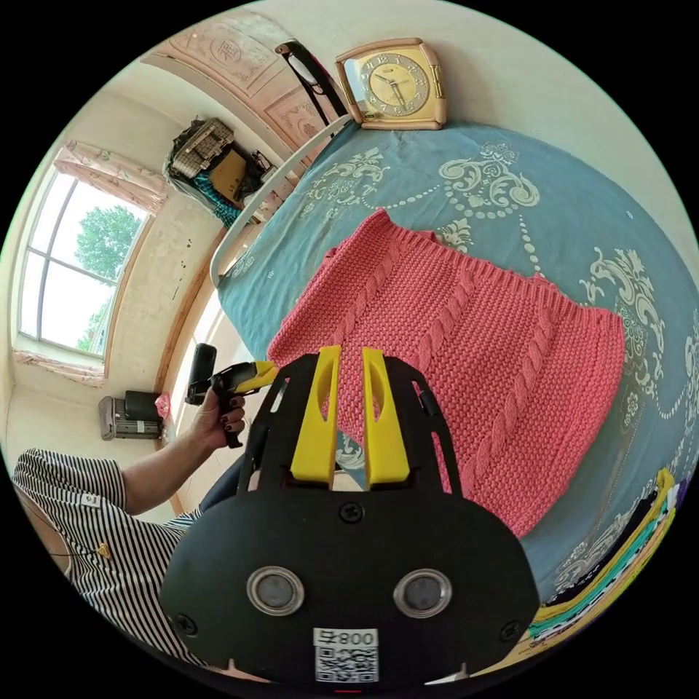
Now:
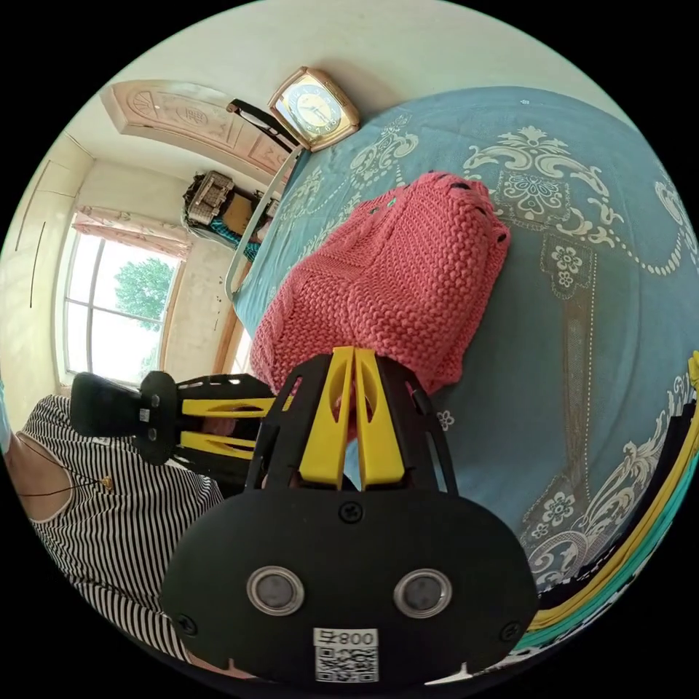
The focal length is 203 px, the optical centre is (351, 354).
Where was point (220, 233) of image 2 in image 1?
[202, 190]
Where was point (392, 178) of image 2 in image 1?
[516, 230]
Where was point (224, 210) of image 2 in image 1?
[214, 165]
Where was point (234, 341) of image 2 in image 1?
[193, 315]
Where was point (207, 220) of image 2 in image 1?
[192, 173]
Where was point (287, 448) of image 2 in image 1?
on the gripper
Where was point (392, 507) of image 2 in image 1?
on the gripper
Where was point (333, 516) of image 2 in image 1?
on the gripper
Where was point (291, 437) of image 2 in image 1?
on the gripper
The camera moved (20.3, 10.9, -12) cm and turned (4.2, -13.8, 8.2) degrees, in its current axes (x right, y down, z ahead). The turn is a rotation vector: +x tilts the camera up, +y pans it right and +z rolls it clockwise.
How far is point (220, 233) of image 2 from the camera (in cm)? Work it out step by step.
Match in image 1: (202, 190)
Lens distortion: too large to triangulate
Estimated depth ~ 152.6 cm
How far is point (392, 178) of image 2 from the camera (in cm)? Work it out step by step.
Match in image 1: (516, 230)
Lens distortion: too large to triangulate
Estimated depth ~ 29.4 cm
